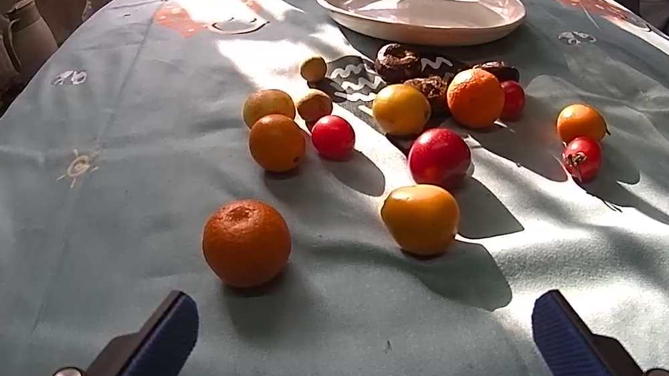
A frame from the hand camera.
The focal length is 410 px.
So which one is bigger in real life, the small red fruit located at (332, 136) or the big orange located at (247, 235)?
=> the big orange
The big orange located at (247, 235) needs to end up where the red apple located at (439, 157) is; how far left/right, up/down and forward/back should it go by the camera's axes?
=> right 10.1cm, then up 3.9cm, then forward 5.2cm
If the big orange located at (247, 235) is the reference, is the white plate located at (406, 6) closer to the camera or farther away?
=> farther
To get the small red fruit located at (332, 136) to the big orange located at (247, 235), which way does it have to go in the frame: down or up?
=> down
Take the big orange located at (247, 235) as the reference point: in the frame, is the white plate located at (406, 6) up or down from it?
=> up
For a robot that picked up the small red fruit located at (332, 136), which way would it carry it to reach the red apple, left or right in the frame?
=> right
